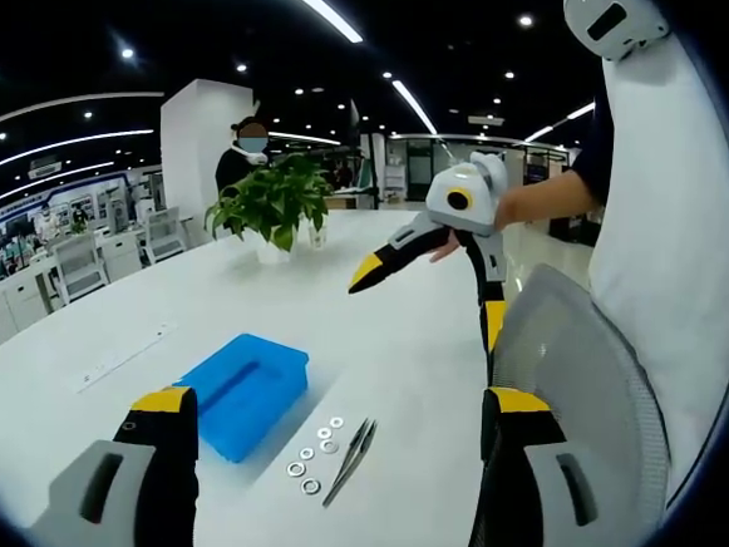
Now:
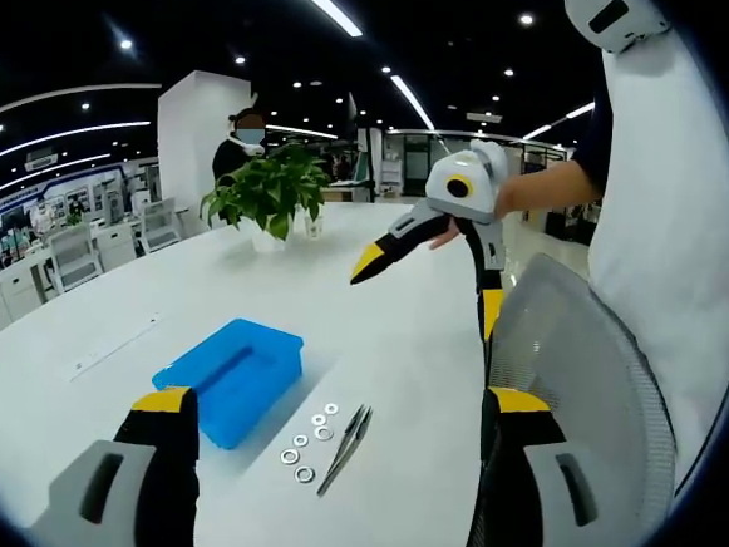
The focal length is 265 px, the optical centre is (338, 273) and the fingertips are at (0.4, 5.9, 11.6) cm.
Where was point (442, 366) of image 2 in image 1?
[445, 378]
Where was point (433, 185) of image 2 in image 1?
[433, 197]
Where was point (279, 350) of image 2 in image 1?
[284, 364]
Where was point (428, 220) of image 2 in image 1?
[428, 232]
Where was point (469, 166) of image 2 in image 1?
[469, 178]
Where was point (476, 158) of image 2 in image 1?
[475, 170]
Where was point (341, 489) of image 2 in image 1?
[346, 499]
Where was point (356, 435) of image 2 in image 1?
[361, 448]
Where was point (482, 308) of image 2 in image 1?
[485, 319]
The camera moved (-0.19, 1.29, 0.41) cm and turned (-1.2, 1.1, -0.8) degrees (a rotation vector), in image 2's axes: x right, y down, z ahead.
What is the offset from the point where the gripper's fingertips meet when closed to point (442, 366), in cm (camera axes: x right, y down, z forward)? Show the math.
Match in image 1: (445, 378)
Lens distortion: too large to triangulate
Estimated depth ≈ 32.7 cm
Right of the camera ≈ 14.3 cm
Down from the camera ≈ 12.9 cm
From the fingertips = (right, down, depth) − fingertips = (14.3, 12.9, 32.7) − (0.4, 5.9, 11.6) = (13.9, 7.0, 21.1) cm
Would the fingertips close on that exact spot? no
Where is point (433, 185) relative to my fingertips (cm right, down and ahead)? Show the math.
Match in image 1: (433, 197)
Lens distortion: too large to triangulate
Estimated depth ≈ 25.1 cm
Right of the camera ≈ 9.9 cm
Down from the camera ≈ -9.1 cm
From the fingertips = (right, down, depth) − fingertips = (9.9, -9.1, 25.1) − (0.4, 5.9, 11.6) = (9.5, -15.0, 13.5) cm
Would the fingertips close on that exact spot? no
